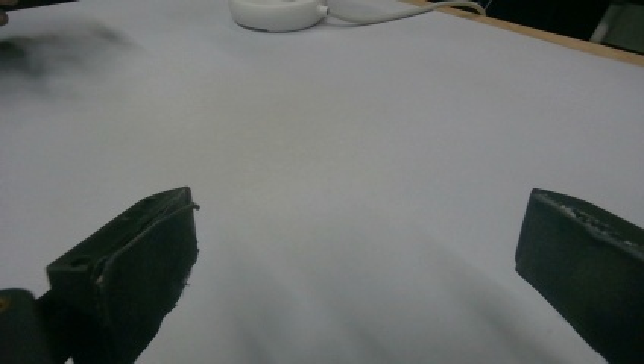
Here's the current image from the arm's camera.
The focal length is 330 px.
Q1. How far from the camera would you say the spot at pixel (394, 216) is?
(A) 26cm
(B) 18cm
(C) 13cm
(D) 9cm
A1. B

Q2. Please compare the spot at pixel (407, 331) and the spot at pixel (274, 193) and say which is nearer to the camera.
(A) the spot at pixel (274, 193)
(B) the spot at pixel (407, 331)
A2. B

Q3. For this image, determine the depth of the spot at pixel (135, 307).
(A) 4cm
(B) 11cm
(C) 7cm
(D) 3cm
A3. C

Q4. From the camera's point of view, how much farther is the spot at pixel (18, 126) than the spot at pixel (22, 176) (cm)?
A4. 4cm.

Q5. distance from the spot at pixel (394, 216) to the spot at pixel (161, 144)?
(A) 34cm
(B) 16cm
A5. B

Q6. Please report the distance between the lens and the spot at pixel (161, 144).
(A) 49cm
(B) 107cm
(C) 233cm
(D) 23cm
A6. D

